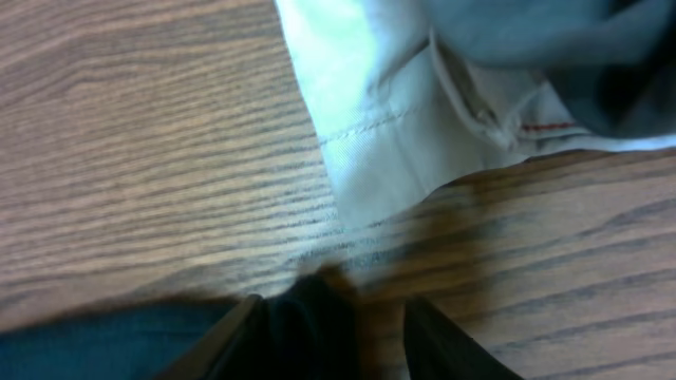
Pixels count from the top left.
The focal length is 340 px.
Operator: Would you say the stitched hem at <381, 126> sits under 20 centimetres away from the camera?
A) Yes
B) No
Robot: A
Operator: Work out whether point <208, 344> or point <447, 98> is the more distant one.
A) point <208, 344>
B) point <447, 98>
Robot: B
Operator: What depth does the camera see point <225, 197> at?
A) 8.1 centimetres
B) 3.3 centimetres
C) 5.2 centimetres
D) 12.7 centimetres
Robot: D
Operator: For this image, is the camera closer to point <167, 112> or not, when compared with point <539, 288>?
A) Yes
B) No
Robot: B
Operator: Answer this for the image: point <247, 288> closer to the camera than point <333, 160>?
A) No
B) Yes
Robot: A
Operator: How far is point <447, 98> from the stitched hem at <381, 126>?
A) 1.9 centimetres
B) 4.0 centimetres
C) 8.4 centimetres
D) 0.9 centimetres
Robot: A
